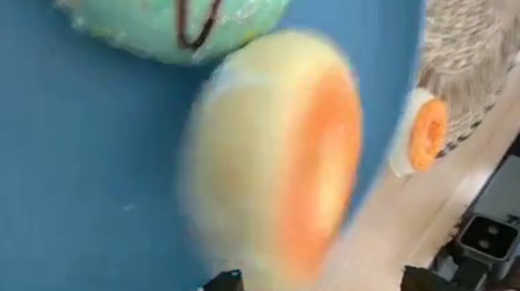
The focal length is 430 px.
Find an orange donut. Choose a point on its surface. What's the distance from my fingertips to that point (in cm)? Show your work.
Where the fingertips would meet: at (318, 279), depth ≈ 11.0 cm
Orange donut: at (279, 159), depth ≈ 11.6 cm
Ahead = object depth − fingertip depth = 11.6 − 11.0 = 0.6 cm
Right of the fingertips ≈ -1.0 cm
Down from the fingertips ≈ -3.2 cm
Straight-line distance = √(ahead² + right² + down²) = √(0.6² + (-1.0)² + (-3.2)²) = 3.4 cm
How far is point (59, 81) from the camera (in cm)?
11.7
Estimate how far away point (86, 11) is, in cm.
9.4
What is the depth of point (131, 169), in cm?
14.1
